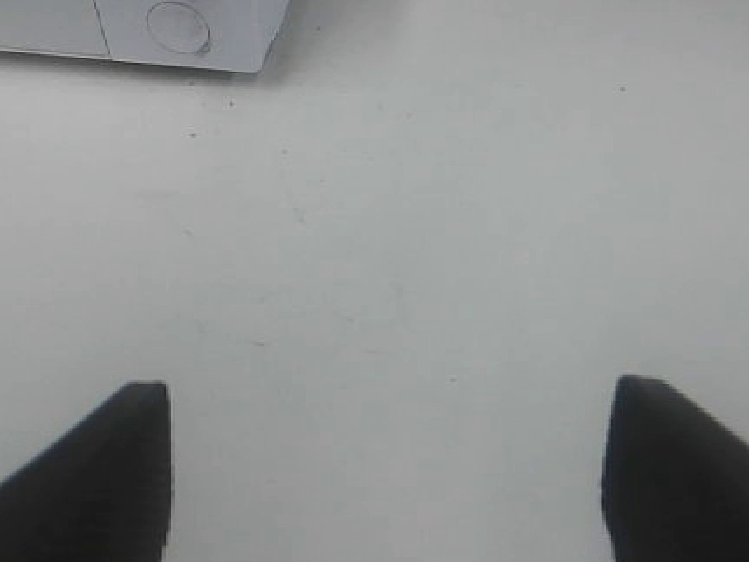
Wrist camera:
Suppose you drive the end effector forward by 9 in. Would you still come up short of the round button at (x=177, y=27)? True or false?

true

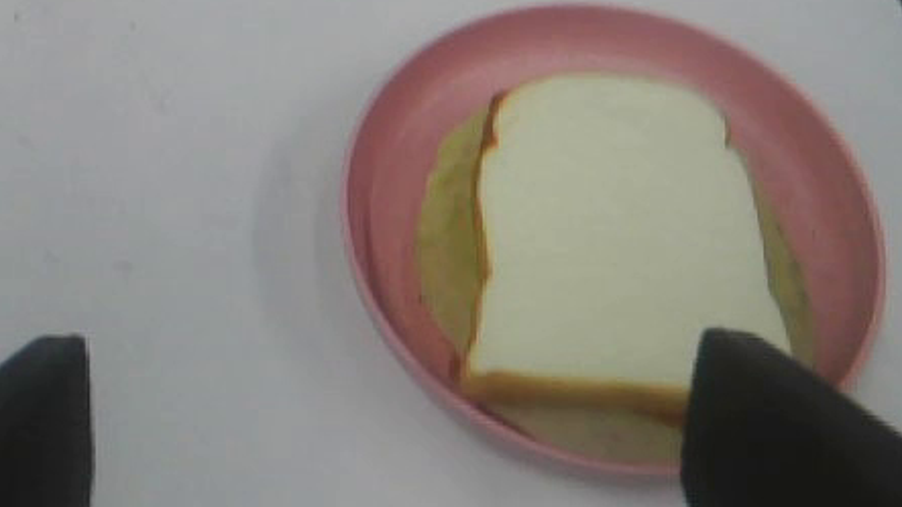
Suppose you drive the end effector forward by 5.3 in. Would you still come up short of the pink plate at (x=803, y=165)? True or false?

true

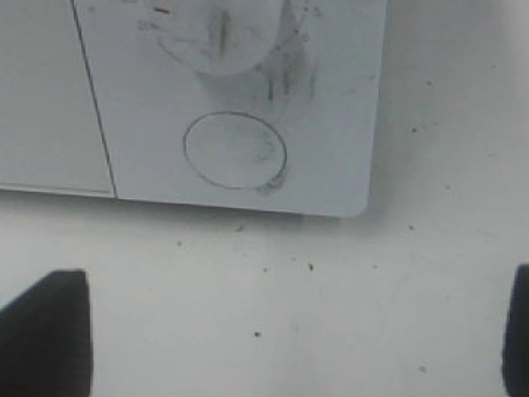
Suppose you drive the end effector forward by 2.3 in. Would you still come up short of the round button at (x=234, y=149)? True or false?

true

